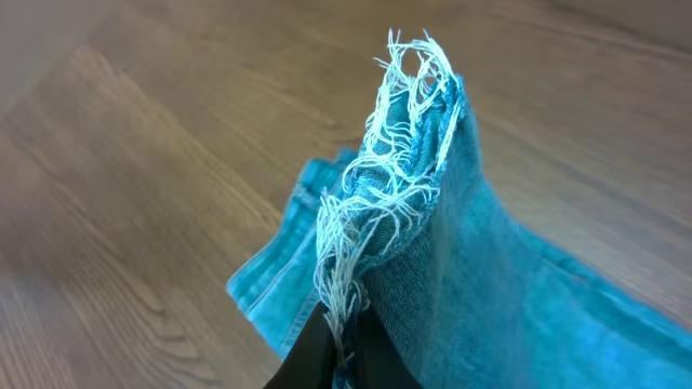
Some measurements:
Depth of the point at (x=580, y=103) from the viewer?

13.7 inches

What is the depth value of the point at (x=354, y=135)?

15.6 inches

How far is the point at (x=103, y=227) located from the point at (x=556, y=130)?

21.0 inches

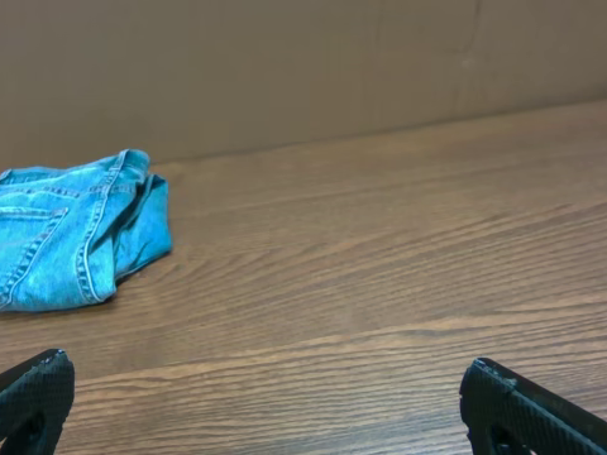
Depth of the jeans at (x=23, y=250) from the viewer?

13.9 inches

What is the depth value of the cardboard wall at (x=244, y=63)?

21.2 inches

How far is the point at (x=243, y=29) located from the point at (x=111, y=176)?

9.8 inches

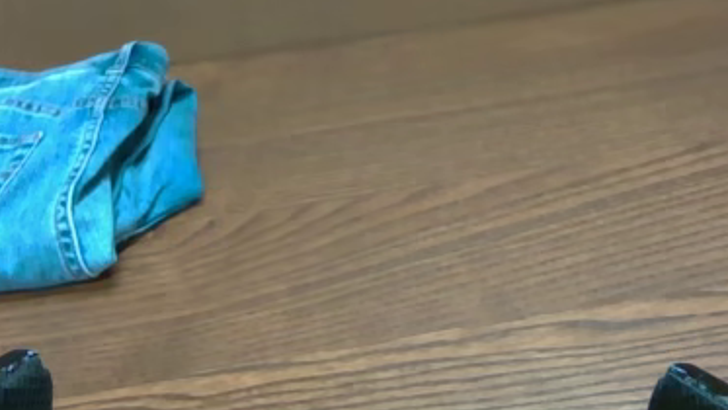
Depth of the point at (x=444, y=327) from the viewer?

12.5 inches

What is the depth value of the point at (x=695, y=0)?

23.7 inches

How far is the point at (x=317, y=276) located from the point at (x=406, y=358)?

3.0 inches

